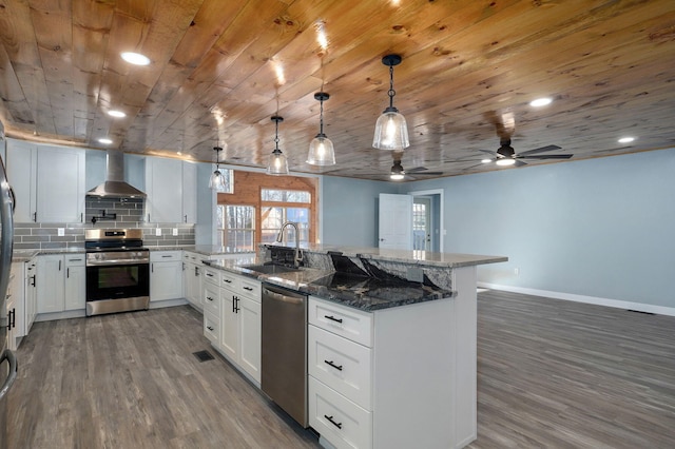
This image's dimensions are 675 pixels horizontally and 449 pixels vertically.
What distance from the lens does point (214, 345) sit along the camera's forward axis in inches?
137

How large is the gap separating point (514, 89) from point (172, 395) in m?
3.50

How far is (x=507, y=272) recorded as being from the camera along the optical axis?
6.67 m

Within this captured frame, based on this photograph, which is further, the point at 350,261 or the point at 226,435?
the point at 350,261

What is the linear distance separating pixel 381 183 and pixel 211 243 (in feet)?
14.0

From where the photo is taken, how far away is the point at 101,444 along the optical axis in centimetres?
206

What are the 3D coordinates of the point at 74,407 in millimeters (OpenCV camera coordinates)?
(-1838, 1278, 2463)

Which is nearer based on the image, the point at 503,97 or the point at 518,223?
the point at 503,97

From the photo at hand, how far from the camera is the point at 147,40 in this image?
6.66 feet

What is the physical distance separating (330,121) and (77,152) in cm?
364

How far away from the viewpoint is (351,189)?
26.2ft

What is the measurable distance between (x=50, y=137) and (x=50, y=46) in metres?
3.06

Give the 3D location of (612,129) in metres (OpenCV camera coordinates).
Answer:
(3.05, -1.06, 3.91)

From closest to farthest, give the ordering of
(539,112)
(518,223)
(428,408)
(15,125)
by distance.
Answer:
1. (428,408)
2. (539,112)
3. (15,125)
4. (518,223)

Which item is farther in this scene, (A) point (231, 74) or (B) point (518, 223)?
(B) point (518, 223)

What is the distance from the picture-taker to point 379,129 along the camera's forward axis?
79.7 inches

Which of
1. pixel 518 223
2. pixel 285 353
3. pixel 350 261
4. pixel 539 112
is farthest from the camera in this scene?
pixel 518 223

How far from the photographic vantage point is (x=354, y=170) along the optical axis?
22.7ft

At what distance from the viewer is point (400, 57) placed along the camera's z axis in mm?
2195

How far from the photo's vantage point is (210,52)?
7.10ft

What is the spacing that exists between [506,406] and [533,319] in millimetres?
2568

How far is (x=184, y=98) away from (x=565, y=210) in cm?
596

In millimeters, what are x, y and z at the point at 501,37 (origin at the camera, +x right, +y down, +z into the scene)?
(920, -1050, 1978)
